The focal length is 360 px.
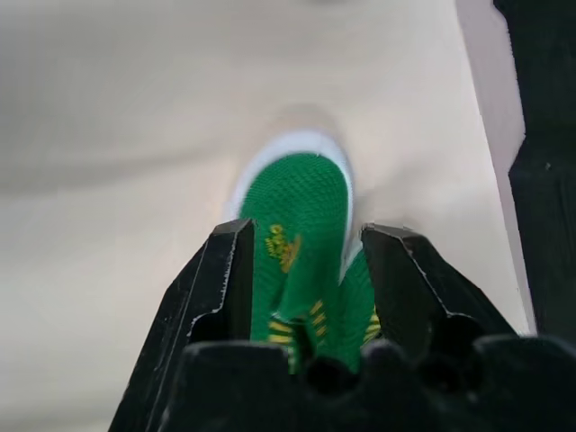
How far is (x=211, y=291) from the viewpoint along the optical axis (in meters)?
0.07

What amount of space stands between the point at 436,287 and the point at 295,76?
177mm

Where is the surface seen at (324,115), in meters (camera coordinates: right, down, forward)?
(0.025, -0.062, 0.219)

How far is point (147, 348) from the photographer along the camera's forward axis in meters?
0.06

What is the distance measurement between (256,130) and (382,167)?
88 millimetres

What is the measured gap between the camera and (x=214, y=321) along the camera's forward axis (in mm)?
63

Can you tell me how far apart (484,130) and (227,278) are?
26.9cm

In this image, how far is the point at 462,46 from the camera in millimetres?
257

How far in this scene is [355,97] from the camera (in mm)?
227

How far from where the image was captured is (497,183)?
0.898 feet

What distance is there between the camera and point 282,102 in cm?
21.1

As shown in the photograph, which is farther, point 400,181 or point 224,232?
point 400,181

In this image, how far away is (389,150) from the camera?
0.777 feet

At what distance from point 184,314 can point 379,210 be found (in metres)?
0.19

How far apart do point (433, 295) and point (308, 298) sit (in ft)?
0.41

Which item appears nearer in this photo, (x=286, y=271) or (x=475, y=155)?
(x=286, y=271)

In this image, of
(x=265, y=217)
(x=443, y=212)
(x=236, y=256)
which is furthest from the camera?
(x=443, y=212)

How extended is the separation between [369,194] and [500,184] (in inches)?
4.77

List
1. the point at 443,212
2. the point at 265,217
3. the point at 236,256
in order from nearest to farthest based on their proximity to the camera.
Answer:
the point at 236,256 → the point at 265,217 → the point at 443,212

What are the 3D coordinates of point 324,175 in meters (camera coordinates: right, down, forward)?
(0.022, -0.021, 0.190)

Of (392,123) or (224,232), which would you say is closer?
(224,232)

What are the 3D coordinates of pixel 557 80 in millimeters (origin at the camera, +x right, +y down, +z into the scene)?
(189, -93, 242)

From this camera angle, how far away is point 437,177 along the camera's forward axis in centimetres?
25.3
